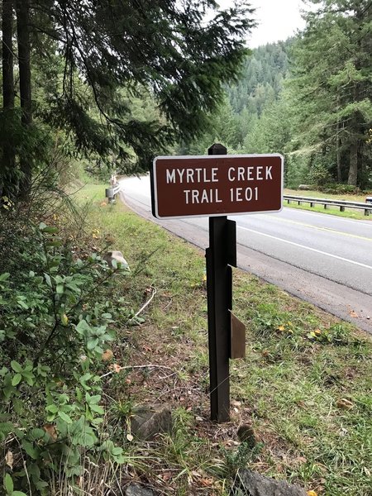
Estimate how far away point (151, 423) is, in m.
2.428
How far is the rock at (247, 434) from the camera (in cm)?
256.2
